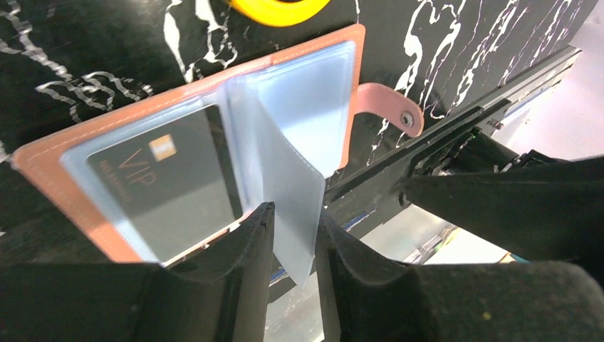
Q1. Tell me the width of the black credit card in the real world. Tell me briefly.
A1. Somewhere near 5.3 centimeters.

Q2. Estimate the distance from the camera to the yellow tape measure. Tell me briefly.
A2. Roughly 10.5 centimeters from the viewpoint.

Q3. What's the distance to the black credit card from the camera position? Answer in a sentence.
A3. The camera is 13.5 centimeters from the black credit card.

